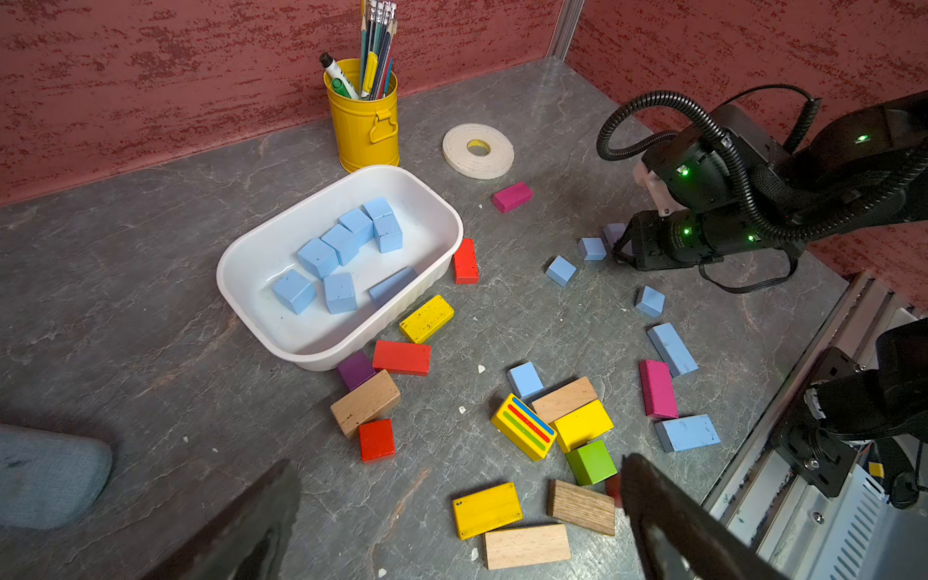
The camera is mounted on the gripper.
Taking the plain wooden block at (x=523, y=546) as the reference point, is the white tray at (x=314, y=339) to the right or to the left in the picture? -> Left
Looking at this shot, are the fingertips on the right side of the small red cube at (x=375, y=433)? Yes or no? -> Yes
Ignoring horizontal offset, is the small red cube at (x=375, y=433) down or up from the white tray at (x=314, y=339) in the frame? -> Down
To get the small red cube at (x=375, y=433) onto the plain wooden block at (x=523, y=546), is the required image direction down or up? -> Down
